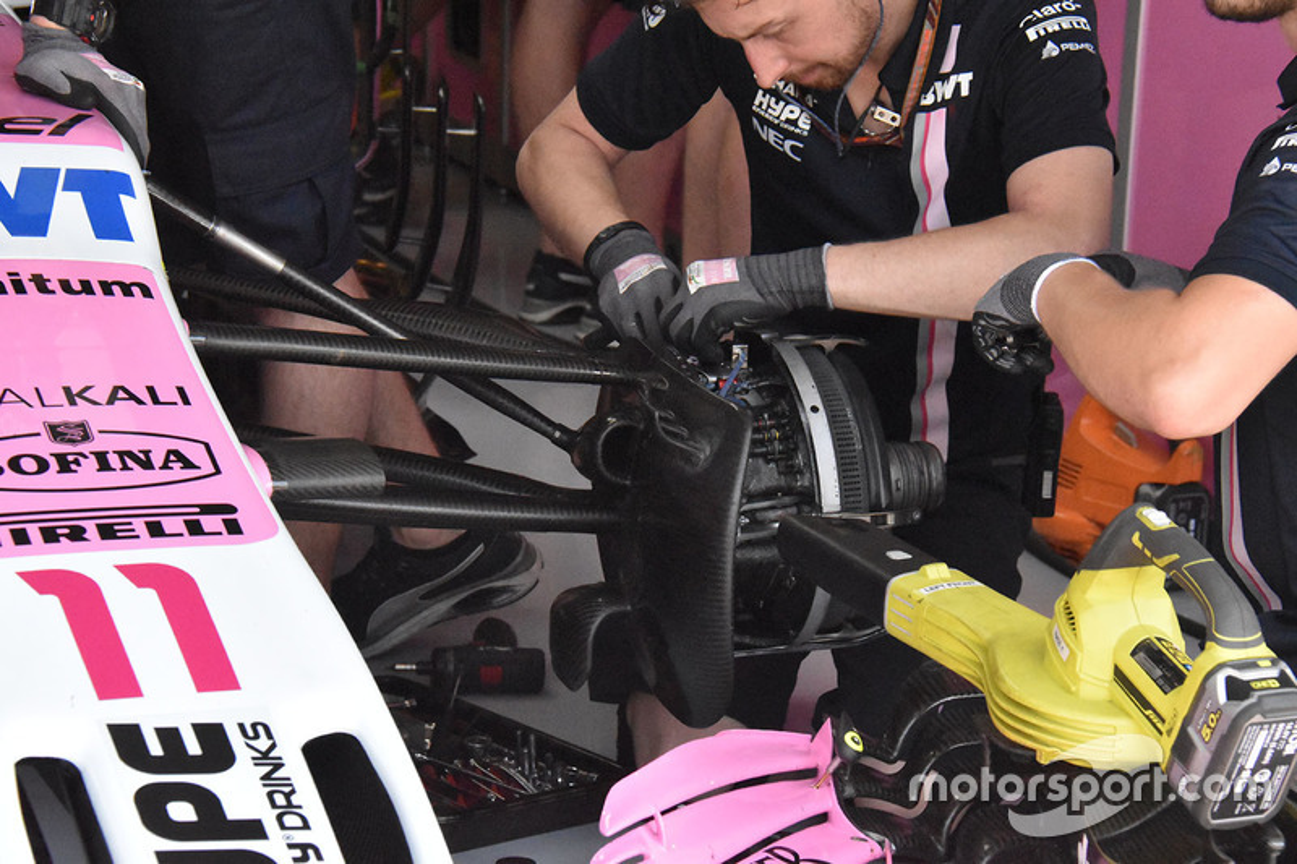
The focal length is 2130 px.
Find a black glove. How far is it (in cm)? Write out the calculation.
Position in the image: (743, 295)
Edges: (670, 325), (822, 265)
Size in the image = √((822 - 670)² + (325 - 265)²) = 163 px
Real size ≈ 19.8 cm
Depth = focal length × real size / size in the image = 2130 × 19.8 / 163 = 258.7 cm
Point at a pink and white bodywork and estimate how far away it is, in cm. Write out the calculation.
Position in the image: (735, 804)
Edges: (605, 808), (890, 850)
Size in the image = √((890 - 605)² + (850 - 808)²) = 288 px
Real size ≈ 31.2 cm
Depth = focal length × real size / size in the image = 2130 × 31.2 / 288 = 230.8 cm
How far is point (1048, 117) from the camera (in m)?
2.592
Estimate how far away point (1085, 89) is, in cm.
259.2
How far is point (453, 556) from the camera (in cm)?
333.0
